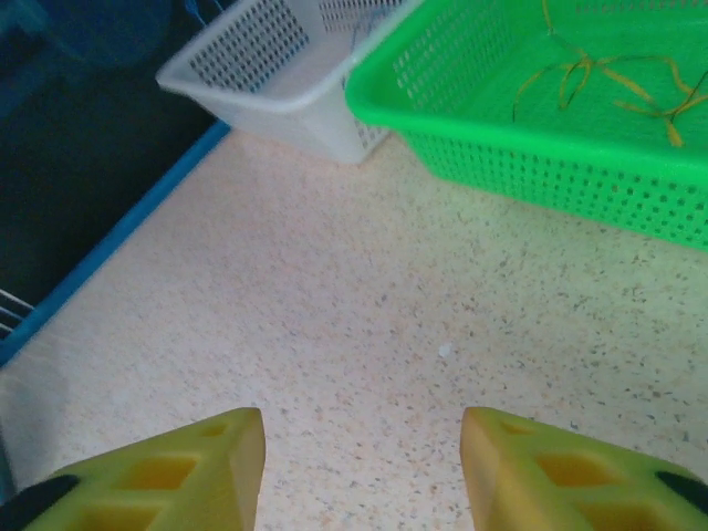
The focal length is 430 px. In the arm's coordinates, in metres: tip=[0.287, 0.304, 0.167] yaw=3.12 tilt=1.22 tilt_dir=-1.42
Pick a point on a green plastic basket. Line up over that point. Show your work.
Green plastic basket: at (440, 82)
Going straight down, the gripper lands: below the image
Offset right in the image ~ 0.031 m
Offset up in the image ~ 0.324 m
Image right, in the arm's axes = (cos(yaw), sin(yaw)) = (cos(3.12), sin(3.12)) = (-1.000, 0.022)
Image up, in the arm's axes = (-sin(yaw), cos(yaw)) = (-0.022, -1.000)
Move = offset right * image right + offset up * image up = 0.031 * (-1.000, 0.022) + 0.324 * (-0.022, -1.000) = (-0.038, -0.323) m
New position = tip + move = (0.287, 0.304) + (-0.038, -0.323) = (0.249, -0.019) m
Length of the move = sqrt((-0.038)**2 + (-0.323)**2) = 0.325 m
Already lined up (within 0.02 m)? 0.325 >= 0.02, so no
